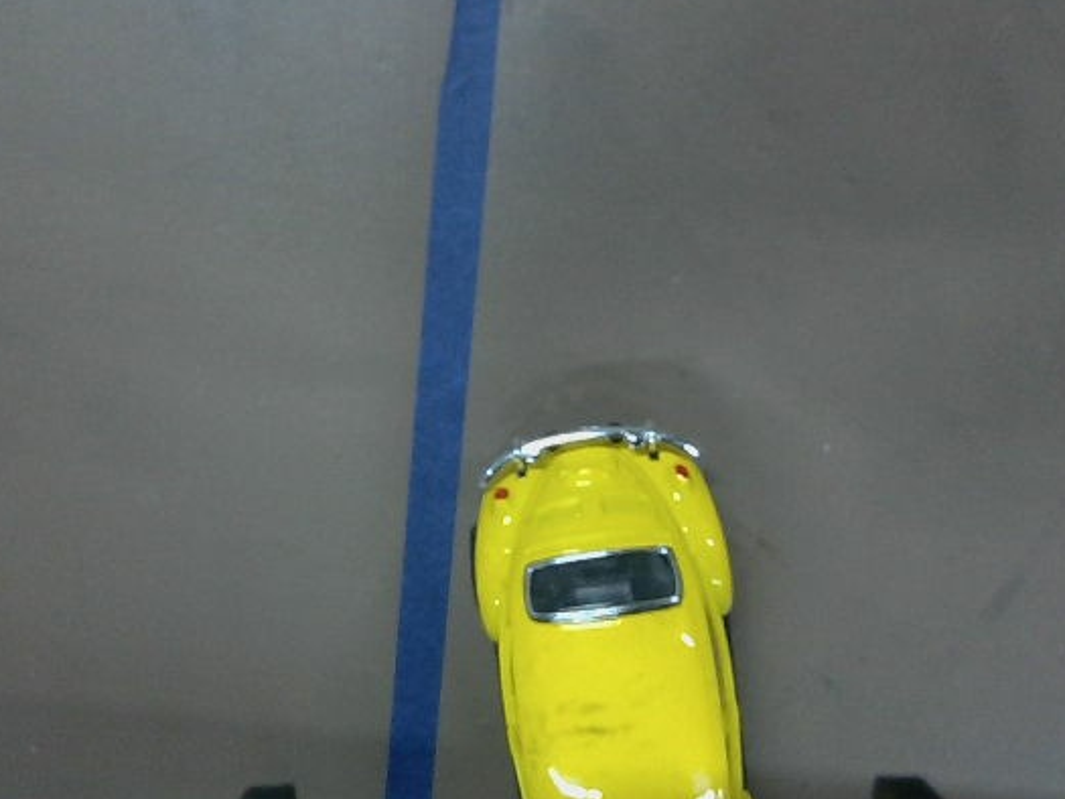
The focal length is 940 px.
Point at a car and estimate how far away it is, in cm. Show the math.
Pixel: (601, 558)
Edge pixels: (504, 706), (732, 679)
Apparent size = √((732 - 504)² + (706 - 679)²) = 230 px
Actual size ≈ 4.1 cm
Distance = focal length × actual size / apparent size = 940 × 4.1 / 230 = 16.8 cm
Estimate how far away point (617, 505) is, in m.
0.17
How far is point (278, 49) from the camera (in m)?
0.18
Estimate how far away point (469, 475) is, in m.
0.19
